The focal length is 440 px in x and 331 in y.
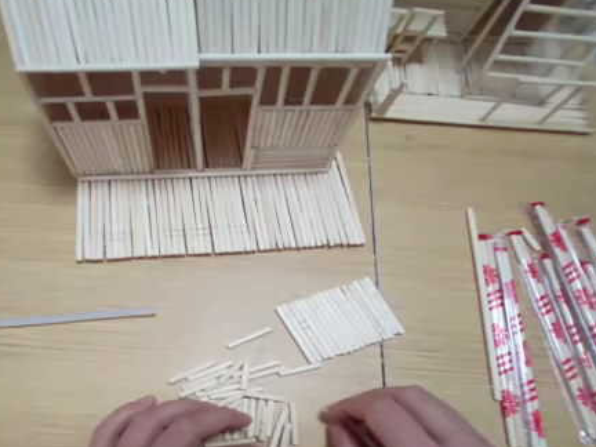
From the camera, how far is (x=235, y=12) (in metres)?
0.27

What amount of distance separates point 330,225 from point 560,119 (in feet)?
0.83

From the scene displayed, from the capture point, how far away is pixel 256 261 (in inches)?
12.68

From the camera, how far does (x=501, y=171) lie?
0.43m

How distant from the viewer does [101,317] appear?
0.894 ft

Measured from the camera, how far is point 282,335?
28.7 centimetres

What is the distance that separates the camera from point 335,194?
1.212 feet

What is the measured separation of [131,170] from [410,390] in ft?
0.91

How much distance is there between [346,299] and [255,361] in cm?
8.7

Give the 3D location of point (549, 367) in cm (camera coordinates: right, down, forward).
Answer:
(17.1, 13.2, 31.5)

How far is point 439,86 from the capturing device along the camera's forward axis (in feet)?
1.54

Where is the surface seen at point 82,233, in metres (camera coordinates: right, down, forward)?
(-0.156, 0.007, 0.304)

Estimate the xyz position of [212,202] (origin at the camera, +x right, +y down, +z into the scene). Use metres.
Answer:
(-0.066, -0.021, 0.343)

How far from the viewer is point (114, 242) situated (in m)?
0.30

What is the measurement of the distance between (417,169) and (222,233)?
184mm

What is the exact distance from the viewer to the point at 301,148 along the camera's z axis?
1.160 ft

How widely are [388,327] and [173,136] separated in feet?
0.85
